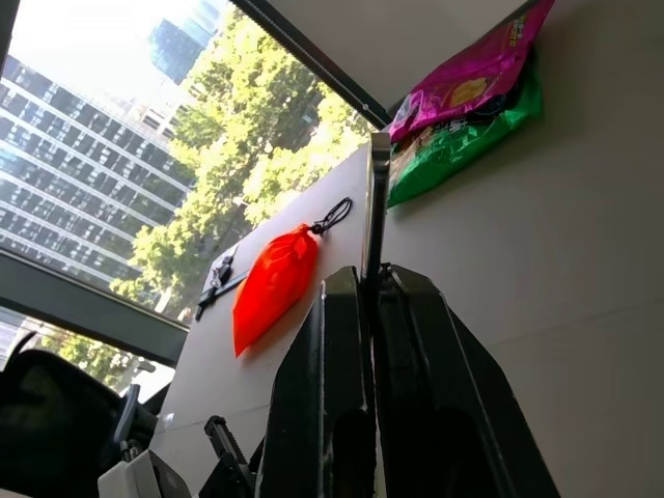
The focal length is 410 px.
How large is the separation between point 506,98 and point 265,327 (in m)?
0.41

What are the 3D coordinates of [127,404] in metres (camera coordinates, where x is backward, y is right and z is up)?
(-1.023, -0.511, -0.363)

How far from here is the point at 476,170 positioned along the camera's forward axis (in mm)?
434

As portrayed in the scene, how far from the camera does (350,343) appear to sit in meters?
0.07

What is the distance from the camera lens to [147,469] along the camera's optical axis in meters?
0.21

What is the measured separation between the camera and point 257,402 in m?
0.52

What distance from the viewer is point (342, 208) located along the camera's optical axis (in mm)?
612

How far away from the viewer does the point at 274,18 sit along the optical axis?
2.348ft

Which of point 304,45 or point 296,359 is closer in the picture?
point 296,359

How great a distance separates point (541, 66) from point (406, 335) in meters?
0.48

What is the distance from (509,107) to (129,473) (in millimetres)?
417

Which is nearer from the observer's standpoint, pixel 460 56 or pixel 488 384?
pixel 488 384

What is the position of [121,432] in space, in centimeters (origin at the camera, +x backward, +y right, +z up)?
(-96.0, -49.2, -40.7)

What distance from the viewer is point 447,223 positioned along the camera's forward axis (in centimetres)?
42.3

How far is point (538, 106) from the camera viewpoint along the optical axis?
1.256 ft

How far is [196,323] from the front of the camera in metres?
0.84

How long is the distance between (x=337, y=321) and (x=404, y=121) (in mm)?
481

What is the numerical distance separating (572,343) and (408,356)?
0.25 m

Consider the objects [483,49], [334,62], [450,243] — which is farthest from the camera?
[334,62]

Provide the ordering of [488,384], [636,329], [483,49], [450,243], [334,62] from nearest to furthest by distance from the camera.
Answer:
[488,384]
[636,329]
[450,243]
[483,49]
[334,62]

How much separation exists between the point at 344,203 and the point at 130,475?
0.47m

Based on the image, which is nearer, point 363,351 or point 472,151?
point 363,351

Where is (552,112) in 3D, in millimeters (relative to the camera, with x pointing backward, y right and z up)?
(-393, 214, 142)
